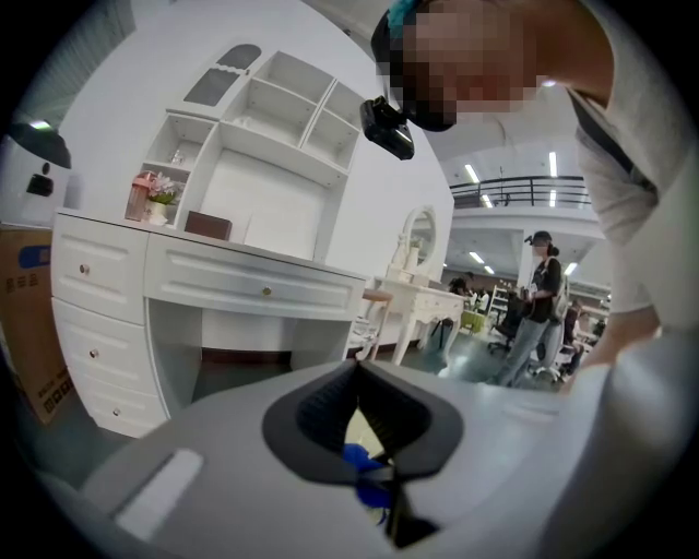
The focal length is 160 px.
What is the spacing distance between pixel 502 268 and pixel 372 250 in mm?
6183

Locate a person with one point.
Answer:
(536, 294)

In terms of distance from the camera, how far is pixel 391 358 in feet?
5.20

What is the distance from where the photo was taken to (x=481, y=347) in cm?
243.6

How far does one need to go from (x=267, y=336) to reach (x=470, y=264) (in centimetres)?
648.2

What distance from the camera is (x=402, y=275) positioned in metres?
1.35

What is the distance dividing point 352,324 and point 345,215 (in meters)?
0.79

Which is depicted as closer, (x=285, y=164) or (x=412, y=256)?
(x=285, y=164)

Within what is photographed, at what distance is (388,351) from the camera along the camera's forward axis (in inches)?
67.50

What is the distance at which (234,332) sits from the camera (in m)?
0.85

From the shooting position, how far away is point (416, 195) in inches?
58.12

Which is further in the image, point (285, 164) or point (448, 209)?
point (448, 209)

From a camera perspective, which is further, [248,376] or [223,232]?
[248,376]

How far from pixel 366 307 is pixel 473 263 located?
18.808 ft

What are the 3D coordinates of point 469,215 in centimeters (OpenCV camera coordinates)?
(275.6, -153.6, 330.9)

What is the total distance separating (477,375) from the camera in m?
1.43

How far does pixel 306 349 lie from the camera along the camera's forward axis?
85.9 cm

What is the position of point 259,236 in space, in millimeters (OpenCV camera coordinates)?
(-530, -242, 827)
